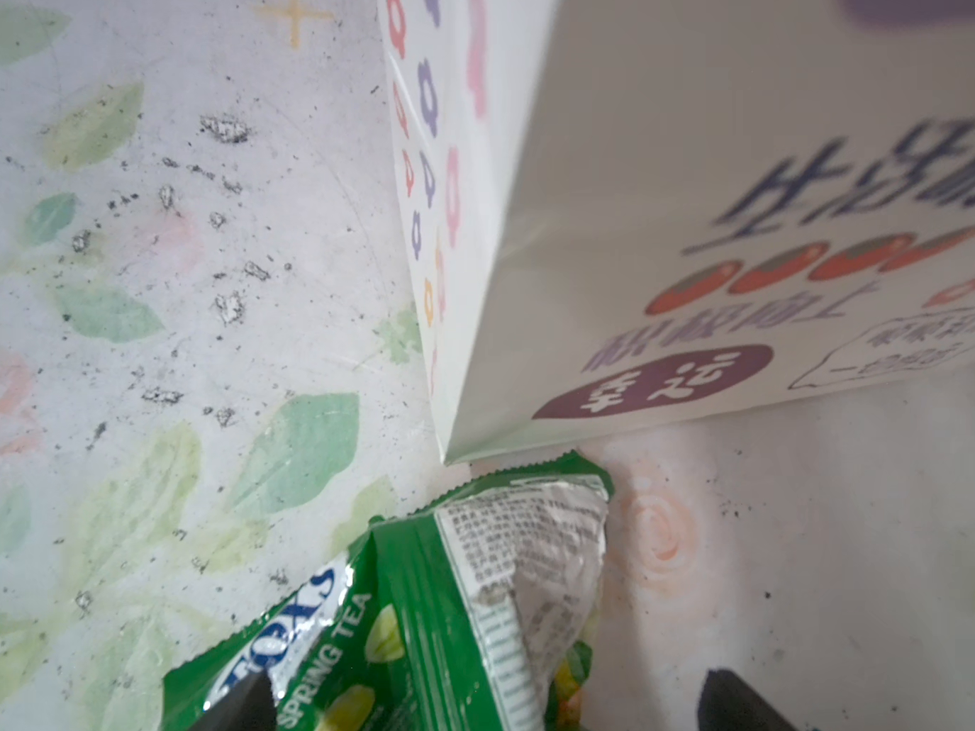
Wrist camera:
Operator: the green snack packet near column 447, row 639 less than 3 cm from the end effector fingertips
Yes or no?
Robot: yes
